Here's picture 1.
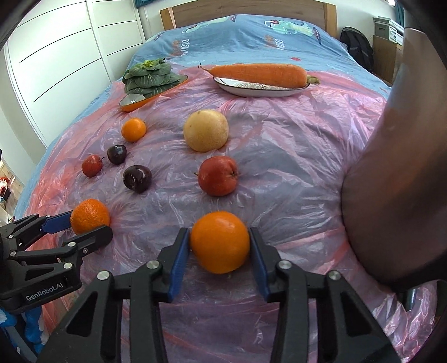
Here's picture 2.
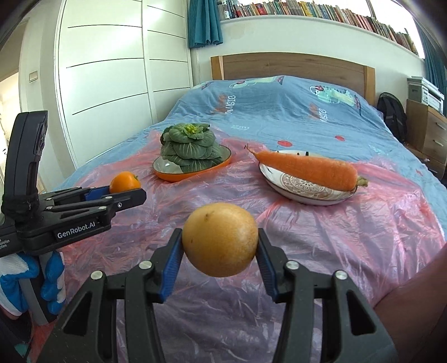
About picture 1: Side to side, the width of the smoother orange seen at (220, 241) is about 0.04m.
